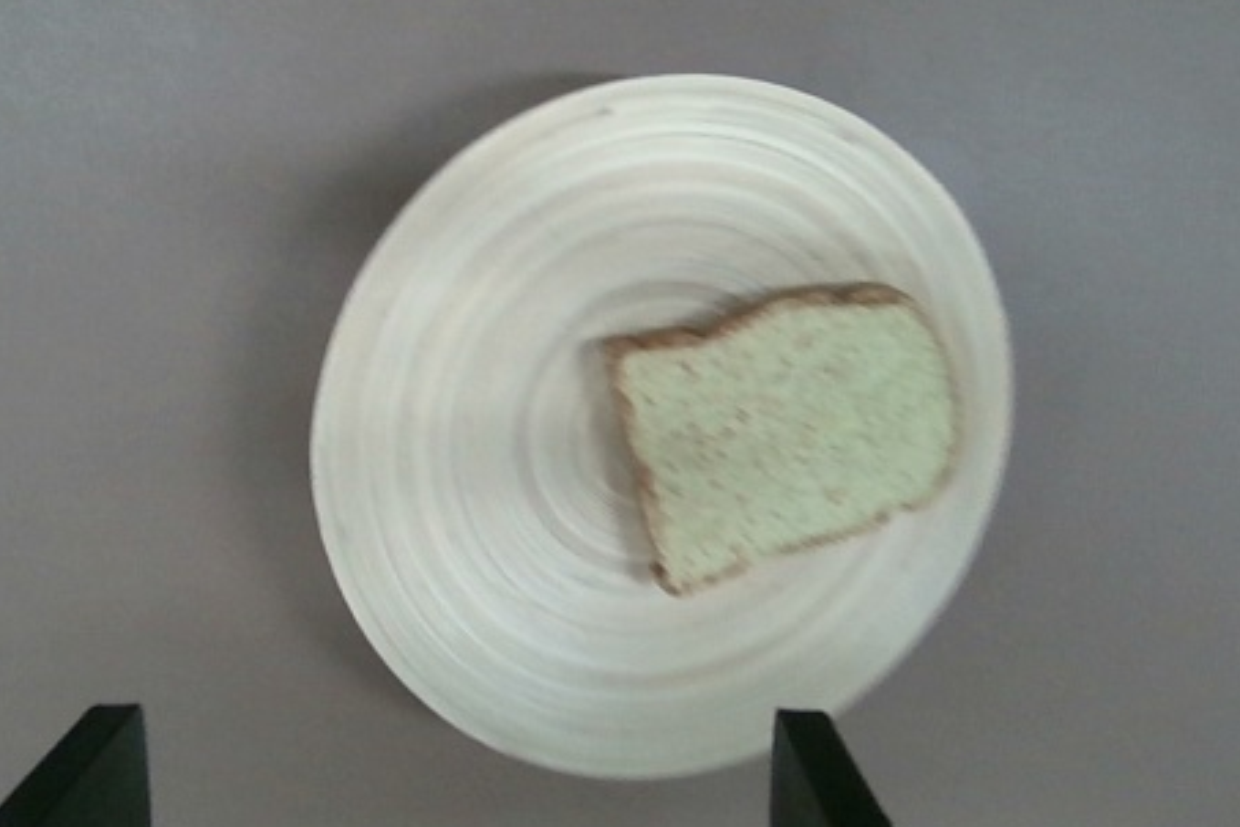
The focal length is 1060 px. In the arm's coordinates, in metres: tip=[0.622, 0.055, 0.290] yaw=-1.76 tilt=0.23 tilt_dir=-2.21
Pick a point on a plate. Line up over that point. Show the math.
Plate: at (636, 206)
Going straight down, the gripper lands at: (360, 410)
Gap right in the image ≈ 0.116 m
Gap up in the image ≈ 0.076 m
Image right, in the arm's axes = (cos(yaw), sin(yaw)) = (cos(-1.76), sin(-1.76)) = (-0.188, -0.982)
Image up, in the arm's axes = (-sin(yaw), cos(yaw)) = (0.982, -0.188)
Move = gap right · image right + gap up · image up = 0.116 · (-0.188, -0.982) + 0.076 · (0.982, -0.188) = (0.053, -0.128) m
Goal = tip + move = (0.622, 0.055) + (0.053, -0.128) = (0.675, -0.073) m
Distance to move = √(0.053² + (-0.128)²) = 0.139 m
Lined up before the move (within 0.02 m)? 0.139 ≥ 0.02, so no
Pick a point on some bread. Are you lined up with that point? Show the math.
Bread: at (786, 425)
Going straight down, the gripper lands at: (360, 410)
Gap right in the image ≈ 0.181 m
Gap up in the image ≈ -0.018 m
Image right, in the arm's axes = (cos(yaw), sin(yaw)) = (cos(-1.76), sin(-1.76)) = (-0.188, -0.982)
Image up, in the arm's axes = (-sin(yaw), cos(yaw)) = (0.982, -0.188)
Move = gap right · image right + gap up · image up = 0.181 · (-0.188, -0.982) + (-0.018) · (0.982, -0.188) = (-0.052, -0.174) m
Goal = tip + move = (0.622, 0.055) + (-0.052, -0.174) = (0.570, -0.119) m
Distance to move = √((-0.052)² + (-0.174)²) = 0.182 m
Lined up (within 0.02 m)? 0.182 ≥ 0.02, so no
